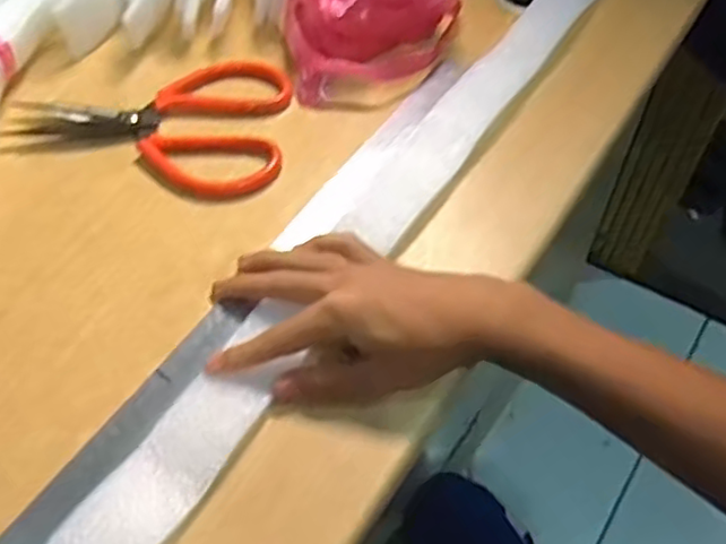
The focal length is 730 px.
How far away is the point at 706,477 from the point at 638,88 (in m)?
0.293

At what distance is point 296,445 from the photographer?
1.281ft

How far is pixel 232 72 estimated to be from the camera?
0.561 m

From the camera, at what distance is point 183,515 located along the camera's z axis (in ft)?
1.206

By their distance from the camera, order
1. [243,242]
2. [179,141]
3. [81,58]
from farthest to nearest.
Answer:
[81,58] → [179,141] → [243,242]

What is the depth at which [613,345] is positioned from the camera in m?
0.390

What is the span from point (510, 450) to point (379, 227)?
2.399 ft

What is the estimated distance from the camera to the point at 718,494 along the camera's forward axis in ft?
1.250

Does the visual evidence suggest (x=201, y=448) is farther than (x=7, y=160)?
No

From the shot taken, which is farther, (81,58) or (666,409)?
(81,58)

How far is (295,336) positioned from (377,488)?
0.296ft

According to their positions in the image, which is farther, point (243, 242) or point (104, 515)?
point (243, 242)

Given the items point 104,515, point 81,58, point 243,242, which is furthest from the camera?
point 81,58

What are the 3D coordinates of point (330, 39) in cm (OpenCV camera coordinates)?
(-2.4, -17.3, 54.2)

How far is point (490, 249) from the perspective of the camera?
0.483 metres

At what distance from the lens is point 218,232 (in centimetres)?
48.4

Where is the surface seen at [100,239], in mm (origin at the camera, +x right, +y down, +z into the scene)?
(-176, -22, 479)

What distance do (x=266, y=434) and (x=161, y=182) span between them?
21.0 centimetres

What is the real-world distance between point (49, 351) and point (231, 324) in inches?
4.36

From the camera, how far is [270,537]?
365mm

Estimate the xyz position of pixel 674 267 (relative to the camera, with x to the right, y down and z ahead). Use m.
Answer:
(0.586, -0.008, 1.409)

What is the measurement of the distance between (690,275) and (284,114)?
108.2 centimetres

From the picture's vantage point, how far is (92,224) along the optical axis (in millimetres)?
486
